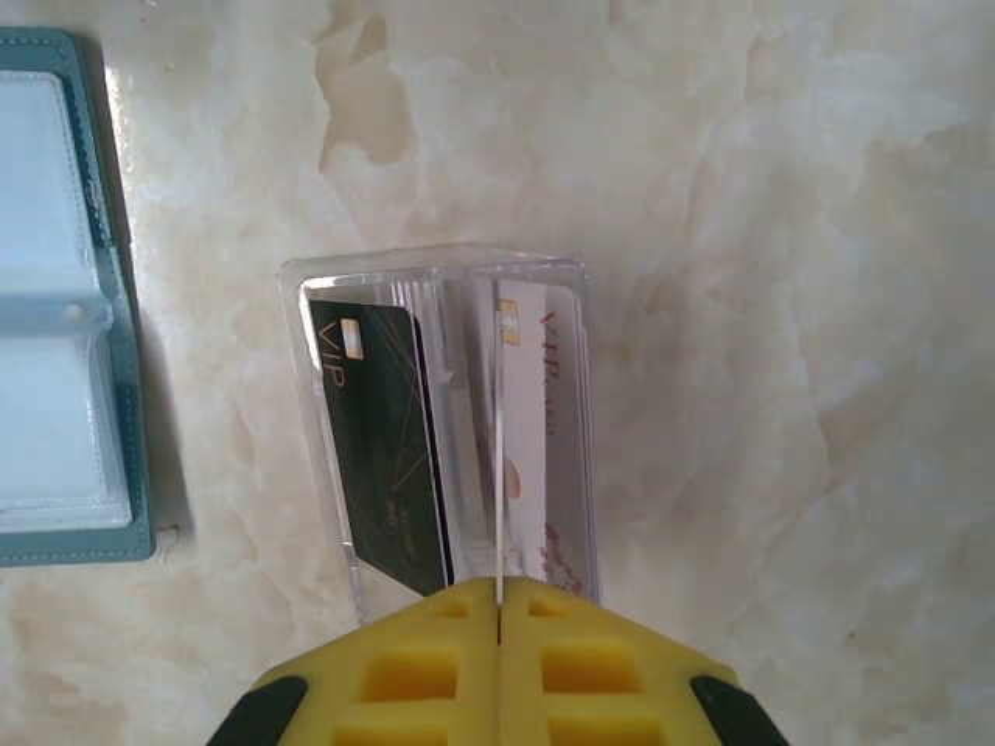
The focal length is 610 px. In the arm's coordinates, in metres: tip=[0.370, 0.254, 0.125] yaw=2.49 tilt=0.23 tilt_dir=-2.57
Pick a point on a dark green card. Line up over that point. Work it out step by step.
Dark green card: pixel (381, 435)
Going straight down, the gripper lands at: (471, 405)
Error right in the picture ≈ -0.025 m
Error up in the picture ≈ 0.003 m
Picture right, in the arm's axes = (cos(yaw), sin(yaw)) = (cos(2.49), sin(2.49)) = (-0.795, 0.606)
Picture up, in the arm's axes = (-sin(yaw), cos(yaw)) = (-0.606, -0.795)
Move = error right × picture right + error up × picture up = -0.025 × (-0.795, 0.606) + 0.003 × (-0.606, -0.795) = (0.018, -0.018) m
Goal = tip + move = (0.370, 0.254) + (0.018, -0.018) = (0.388, 0.236) m
Length of the move = √(0.018² + (-0.018)²) = 0.025 m
Lined up before moving (within 0.02 m)? 0.025 ≥ 0.02, so no
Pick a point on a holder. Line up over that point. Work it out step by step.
Holder: pixel (55, 404)
Going straight down, the gripper lands at: (471, 405)
Error right in the picture ≈ -0.122 m
Error up in the picture ≈ 0.008 m
Picture right, in the arm's axes = (cos(yaw), sin(yaw)) = (cos(2.49), sin(2.49)) = (-0.795, 0.606)
Picture up, in the arm's axes = (-sin(yaw), cos(yaw)) = (-0.606, -0.795)
Move = error right × picture right + error up × picture up = -0.122 × (-0.795, 0.606) + 0.008 × (-0.606, -0.795) = (0.092, -0.080) m
Goal = tip + move = (0.370, 0.254) + (0.092, -0.080) = (0.462, 0.174) m
Length of the move = √(0.092² + (-0.080)²) = 0.122 m
Lined up before moving (within 0.02 m)? 0.122 ≥ 0.02, so no
